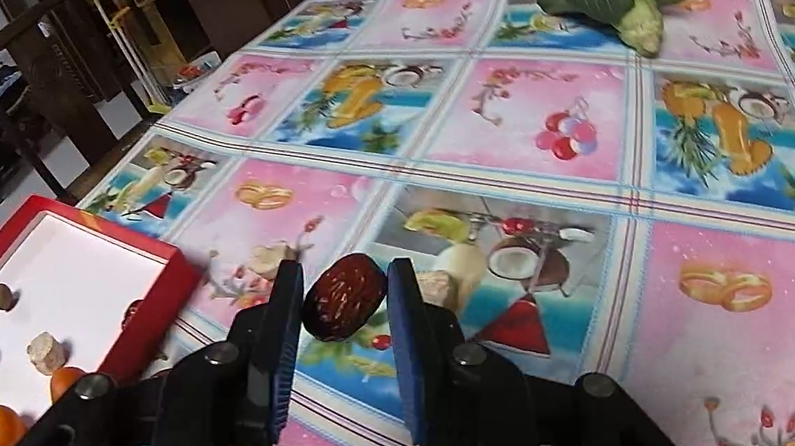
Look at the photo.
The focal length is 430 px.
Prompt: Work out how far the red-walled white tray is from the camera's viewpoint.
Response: about 292 millimeters

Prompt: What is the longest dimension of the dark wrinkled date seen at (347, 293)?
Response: about 26 millimeters

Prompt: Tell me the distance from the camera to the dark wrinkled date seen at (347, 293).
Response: about 113 millimeters

